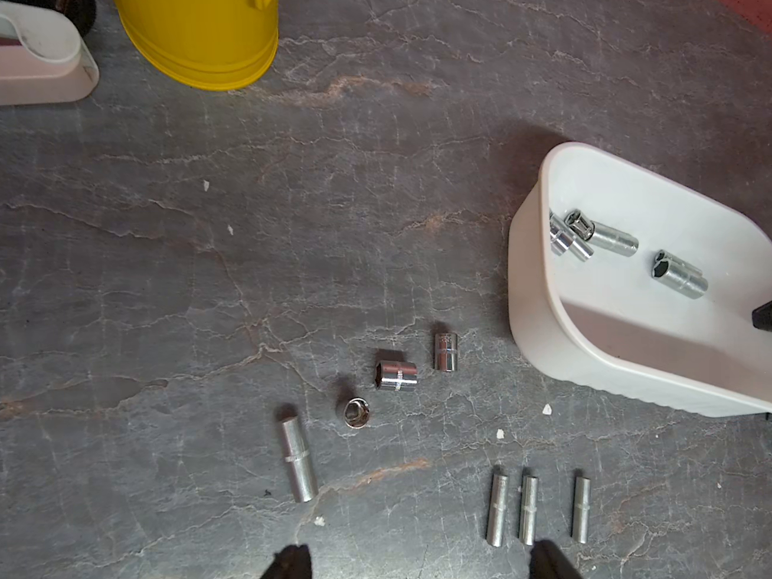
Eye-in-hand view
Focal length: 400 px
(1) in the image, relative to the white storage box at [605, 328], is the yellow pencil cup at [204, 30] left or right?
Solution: left
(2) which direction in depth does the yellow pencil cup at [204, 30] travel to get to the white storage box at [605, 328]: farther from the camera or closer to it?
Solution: farther
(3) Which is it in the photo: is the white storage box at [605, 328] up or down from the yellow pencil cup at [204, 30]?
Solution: down
